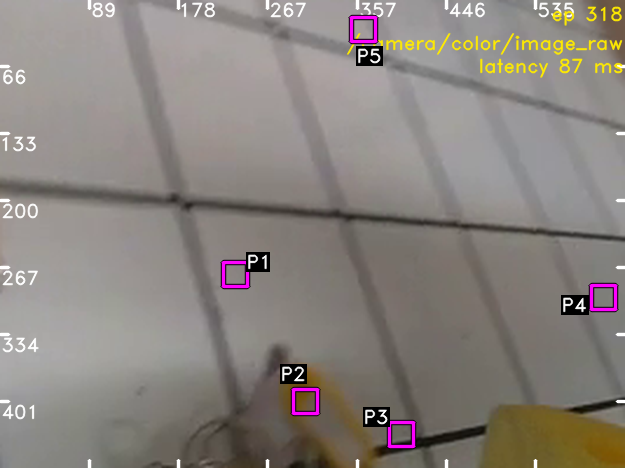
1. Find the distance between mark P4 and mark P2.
30.2 cm
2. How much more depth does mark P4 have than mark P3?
20.7 cm
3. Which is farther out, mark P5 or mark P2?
Mark P5
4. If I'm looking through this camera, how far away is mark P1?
35.4 cm
